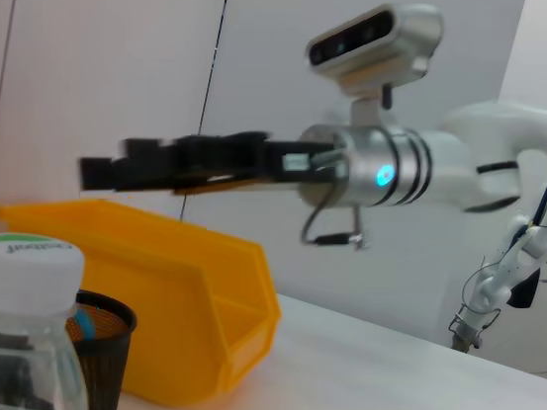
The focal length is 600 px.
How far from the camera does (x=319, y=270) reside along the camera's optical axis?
34.03 inches

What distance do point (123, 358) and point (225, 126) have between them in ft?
1.932

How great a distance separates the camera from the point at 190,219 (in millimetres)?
921

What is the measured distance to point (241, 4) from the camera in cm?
87.6

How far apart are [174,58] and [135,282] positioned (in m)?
0.426

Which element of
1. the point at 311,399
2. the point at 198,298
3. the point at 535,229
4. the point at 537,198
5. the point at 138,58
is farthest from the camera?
the point at 537,198

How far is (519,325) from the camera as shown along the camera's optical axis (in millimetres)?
2444

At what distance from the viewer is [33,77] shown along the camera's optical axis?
55.6 centimetres

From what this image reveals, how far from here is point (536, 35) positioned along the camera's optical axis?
2406 mm

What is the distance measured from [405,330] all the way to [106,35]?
539mm

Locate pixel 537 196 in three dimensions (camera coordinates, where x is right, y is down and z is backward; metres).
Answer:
(0.995, -0.033, -2.312)

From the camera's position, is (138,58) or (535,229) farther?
(535,229)

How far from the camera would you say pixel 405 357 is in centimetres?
70.2

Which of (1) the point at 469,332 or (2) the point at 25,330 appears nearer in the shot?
(2) the point at 25,330

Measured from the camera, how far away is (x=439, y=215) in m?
0.814

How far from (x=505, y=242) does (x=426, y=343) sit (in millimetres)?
1394

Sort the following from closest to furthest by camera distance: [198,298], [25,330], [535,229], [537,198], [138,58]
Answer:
1. [25,330]
2. [198,298]
3. [138,58]
4. [535,229]
5. [537,198]

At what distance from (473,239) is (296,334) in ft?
6.040

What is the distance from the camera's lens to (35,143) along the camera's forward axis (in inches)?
22.76

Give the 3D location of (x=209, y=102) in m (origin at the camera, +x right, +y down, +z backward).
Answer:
(-0.096, -0.153, -0.900)

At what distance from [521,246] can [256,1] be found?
1.271 meters

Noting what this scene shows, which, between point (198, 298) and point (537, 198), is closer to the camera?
point (198, 298)

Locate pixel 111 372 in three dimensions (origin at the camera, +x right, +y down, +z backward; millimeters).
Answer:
(-90, 94, -334)
